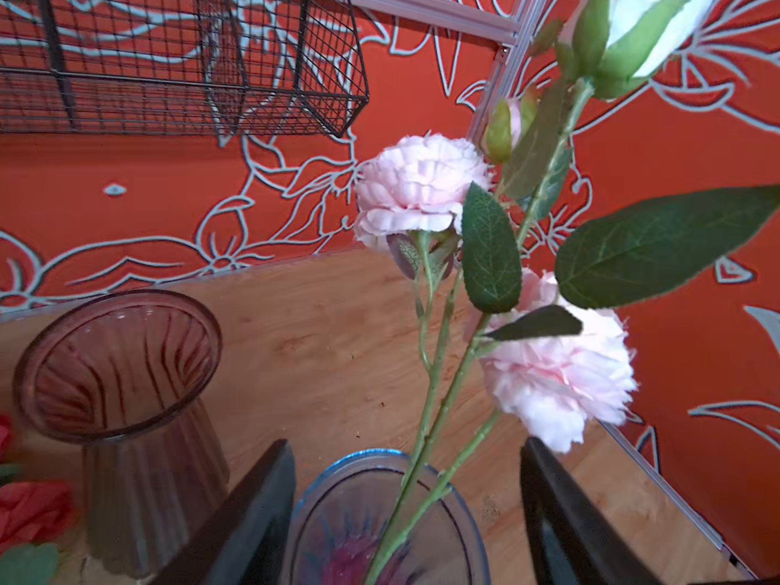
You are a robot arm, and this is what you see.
After turning the image 90 degrees counterclockwise, is the red rose at pixel x=25, y=513 below or above the pink bloom at pixel x=412, y=186?
(A) above
(B) below

B

If the arm must approach the pink bloom at pixel x=412, y=186 from the side without crossing over the red rose at pixel x=25, y=513 in the image, should it come from the right or left?
(A) right
(B) left

A

